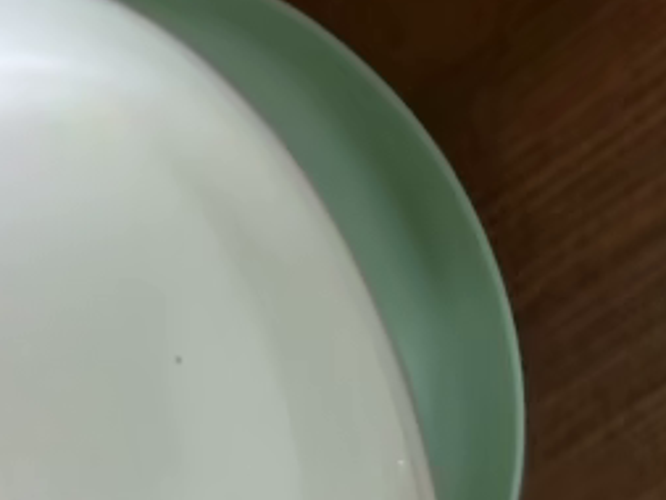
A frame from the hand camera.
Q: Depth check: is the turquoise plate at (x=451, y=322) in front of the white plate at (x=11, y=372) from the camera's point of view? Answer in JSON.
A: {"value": false}
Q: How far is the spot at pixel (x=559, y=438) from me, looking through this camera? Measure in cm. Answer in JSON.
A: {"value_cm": 17.9}
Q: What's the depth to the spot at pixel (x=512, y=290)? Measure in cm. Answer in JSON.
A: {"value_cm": 17.8}
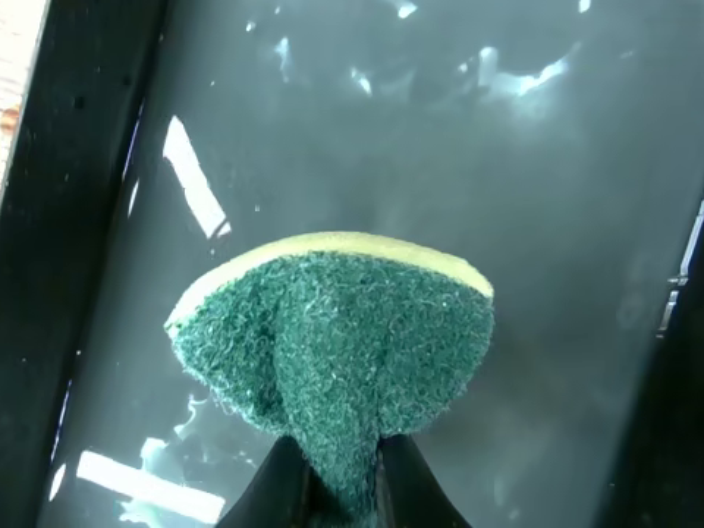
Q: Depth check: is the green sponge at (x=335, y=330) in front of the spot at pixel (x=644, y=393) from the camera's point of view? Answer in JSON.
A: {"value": true}
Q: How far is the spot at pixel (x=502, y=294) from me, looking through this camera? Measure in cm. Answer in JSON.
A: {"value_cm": 14.6}
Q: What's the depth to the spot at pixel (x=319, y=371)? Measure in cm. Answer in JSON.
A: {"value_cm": 7.9}
